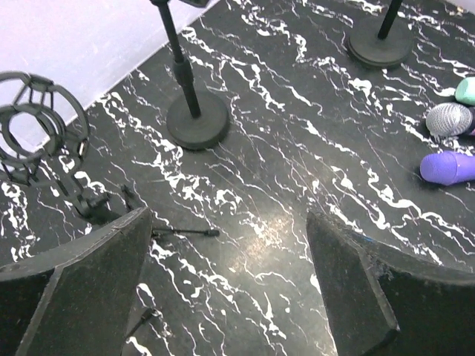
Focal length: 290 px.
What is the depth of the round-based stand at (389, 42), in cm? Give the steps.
True size ≈ 11.0 cm
Endpoints: (348, 40), (412, 44)
Apparent size = √((412 − 348)² + (44 − 40)²) = 64 px
Distance = focal length × true size / apparent size = 290 × 11.0 / 64 = 49.8 cm
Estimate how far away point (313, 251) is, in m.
0.139
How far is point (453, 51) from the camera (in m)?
0.516
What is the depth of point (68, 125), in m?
0.551
